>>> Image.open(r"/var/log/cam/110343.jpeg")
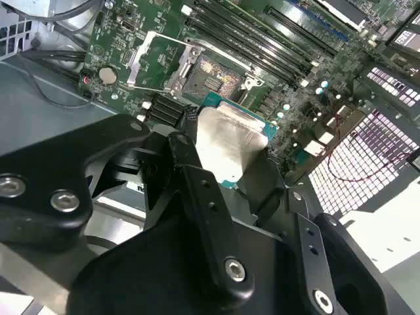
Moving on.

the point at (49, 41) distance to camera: 0.302 metres
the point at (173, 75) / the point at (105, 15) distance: 0.093 metres
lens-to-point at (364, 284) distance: 0.088 metres
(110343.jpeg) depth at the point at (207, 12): 0.264 metres
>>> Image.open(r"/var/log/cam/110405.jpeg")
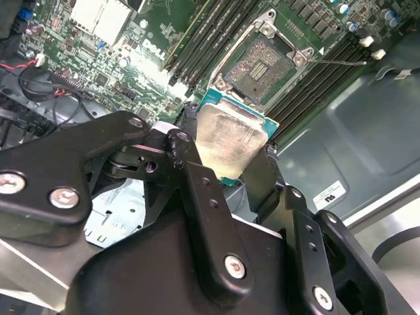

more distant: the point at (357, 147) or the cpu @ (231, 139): the point at (357, 147)
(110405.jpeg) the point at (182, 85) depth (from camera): 0.287 metres
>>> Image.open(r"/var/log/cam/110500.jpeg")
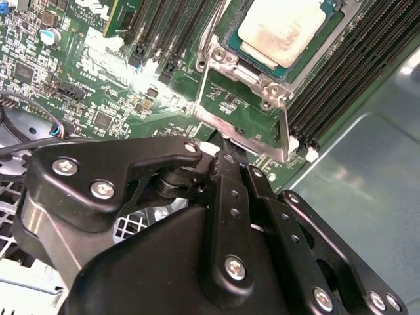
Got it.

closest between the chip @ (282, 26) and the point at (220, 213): the point at (220, 213)
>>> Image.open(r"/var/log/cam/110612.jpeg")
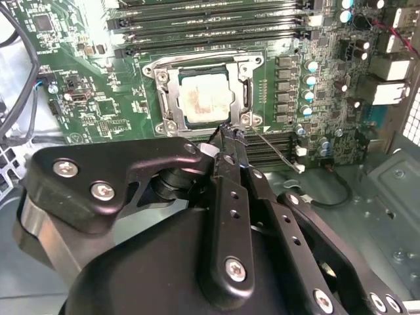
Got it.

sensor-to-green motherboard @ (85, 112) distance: 0.242 metres
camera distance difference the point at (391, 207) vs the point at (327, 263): 0.104 metres
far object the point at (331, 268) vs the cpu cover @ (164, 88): the cpu cover @ (164, 88)
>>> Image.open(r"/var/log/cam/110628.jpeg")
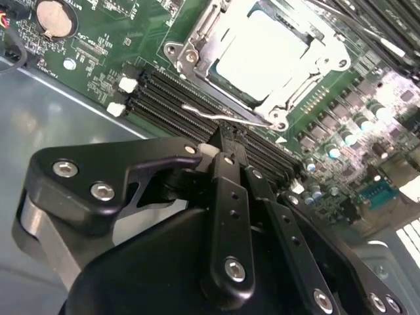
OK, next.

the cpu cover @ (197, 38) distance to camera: 0.155 metres
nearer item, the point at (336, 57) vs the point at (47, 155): the point at (47, 155)
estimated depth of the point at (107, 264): 0.057 metres
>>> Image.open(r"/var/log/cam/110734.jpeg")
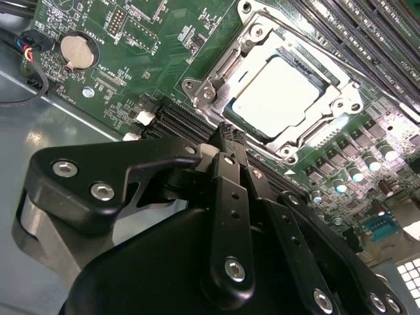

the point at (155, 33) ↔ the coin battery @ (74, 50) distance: 0.050 metres
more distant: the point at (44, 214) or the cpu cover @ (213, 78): the cpu cover @ (213, 78)
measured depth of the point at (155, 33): 0.152 metres
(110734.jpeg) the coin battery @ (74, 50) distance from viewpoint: 0.155 metres
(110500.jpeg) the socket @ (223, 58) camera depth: 0.168 metres
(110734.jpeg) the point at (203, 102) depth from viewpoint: 0.170 metres
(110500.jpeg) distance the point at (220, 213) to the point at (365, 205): 0.126 metres
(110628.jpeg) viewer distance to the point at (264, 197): 0.108 metres
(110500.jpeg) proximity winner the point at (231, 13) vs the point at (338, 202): the point at (231, 13)
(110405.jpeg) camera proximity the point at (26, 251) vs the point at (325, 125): the point at (26, 251)
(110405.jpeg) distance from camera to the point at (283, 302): 0.068 metres
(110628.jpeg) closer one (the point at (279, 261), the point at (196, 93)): the point at (279, 261)
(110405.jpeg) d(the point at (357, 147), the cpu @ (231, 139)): 0.154 metres
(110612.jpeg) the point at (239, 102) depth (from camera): 0.232 metres
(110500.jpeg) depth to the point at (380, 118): 0.179 metres
